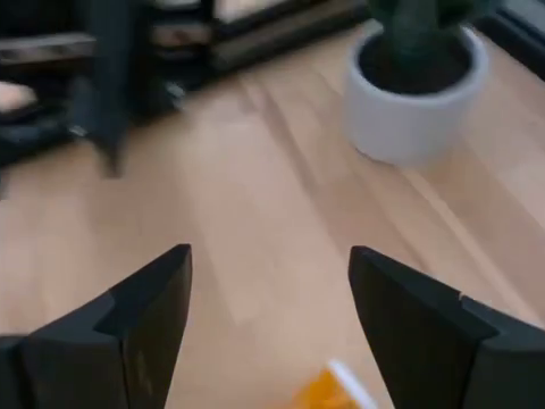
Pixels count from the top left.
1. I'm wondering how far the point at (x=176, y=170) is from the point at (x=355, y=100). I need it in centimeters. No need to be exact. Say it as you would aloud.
Seventeen centimetres.
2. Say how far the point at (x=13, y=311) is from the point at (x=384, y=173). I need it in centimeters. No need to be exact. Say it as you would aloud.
Thirty-three centimetres.
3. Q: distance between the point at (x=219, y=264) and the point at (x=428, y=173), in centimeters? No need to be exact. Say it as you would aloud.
Nineteen centimetres.
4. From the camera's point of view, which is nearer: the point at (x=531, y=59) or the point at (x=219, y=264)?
The point at (x=219, y=264).
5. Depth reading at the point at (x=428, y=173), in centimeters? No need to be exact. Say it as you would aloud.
Thirty-two centimetres.
